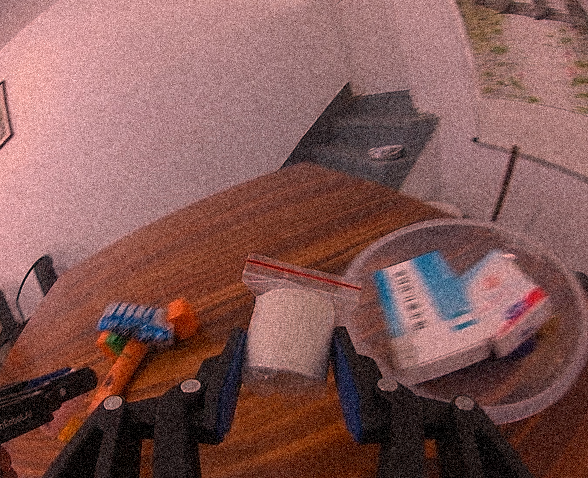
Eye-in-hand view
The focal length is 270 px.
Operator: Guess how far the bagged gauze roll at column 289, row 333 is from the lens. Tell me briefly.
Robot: Maybe 10.0 cm.
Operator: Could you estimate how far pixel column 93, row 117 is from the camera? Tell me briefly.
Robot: 137.9 cm, roughly.
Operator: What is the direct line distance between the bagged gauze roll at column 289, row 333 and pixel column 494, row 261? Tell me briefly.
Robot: About 16.3 cm, straight-line.
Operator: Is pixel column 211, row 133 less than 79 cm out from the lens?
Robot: No.
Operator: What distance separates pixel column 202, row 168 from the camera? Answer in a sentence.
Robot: I'd say 180.7 cm.
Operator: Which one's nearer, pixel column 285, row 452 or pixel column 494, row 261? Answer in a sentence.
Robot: Pixel column 285, row 452 is in front.
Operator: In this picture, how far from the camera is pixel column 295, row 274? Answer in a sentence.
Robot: I'd say 13.3 cm.
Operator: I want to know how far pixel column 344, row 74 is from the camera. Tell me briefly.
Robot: 183.3 cm, roughly.
